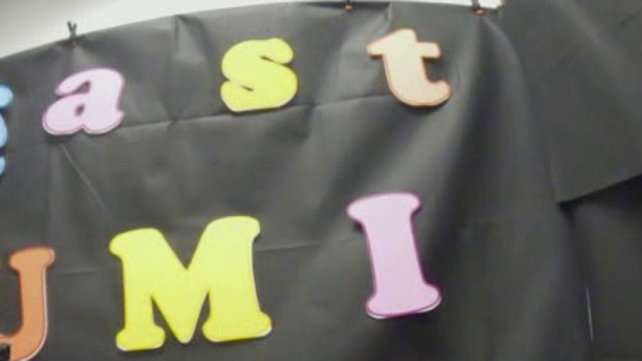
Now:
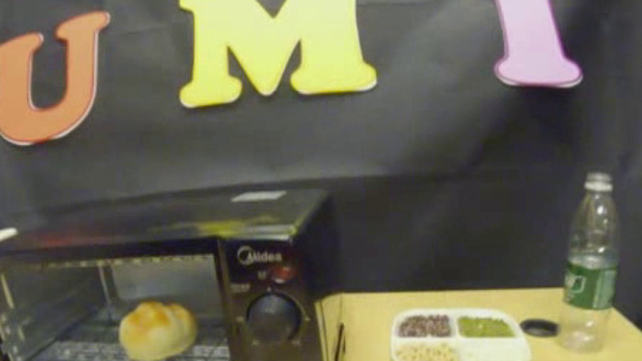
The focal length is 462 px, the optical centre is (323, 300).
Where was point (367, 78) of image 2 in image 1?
[263, 326]
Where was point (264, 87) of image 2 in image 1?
[182, 336]
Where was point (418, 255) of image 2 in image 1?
out of view
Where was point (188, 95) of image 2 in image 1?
[122, 340]
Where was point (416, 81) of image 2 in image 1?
[303, 327]
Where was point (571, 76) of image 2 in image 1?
[431, 299]
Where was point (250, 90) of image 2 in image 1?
[171, 338]
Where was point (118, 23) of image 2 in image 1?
[61, 262]
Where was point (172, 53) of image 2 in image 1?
[107, 298]
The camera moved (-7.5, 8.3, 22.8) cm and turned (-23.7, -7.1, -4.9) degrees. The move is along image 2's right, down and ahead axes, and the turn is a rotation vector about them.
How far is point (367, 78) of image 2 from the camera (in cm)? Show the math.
Same point in image 1: (263, 326)
Lens distortion: too large to triangulate
Estimated depth ≈ 73.5 cm
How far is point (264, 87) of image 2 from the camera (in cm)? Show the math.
Same point in image 1: (182, 336)
Lens distortion: too large to triangulate
Estimated depth ≈ 76.1 cm
